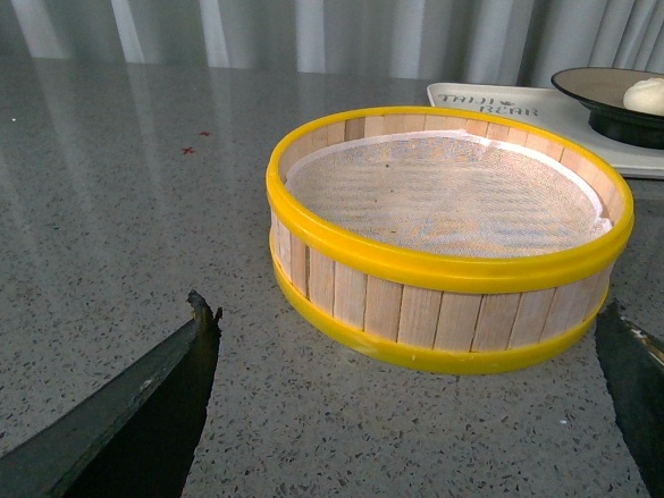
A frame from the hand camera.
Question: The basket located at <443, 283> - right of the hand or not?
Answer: yes

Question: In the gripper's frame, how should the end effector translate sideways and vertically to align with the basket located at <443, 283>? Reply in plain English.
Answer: It's 2.6cm right and 4.7cm down in the gripper's frame.

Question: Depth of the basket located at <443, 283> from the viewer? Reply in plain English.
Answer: It's 19.5cm away.

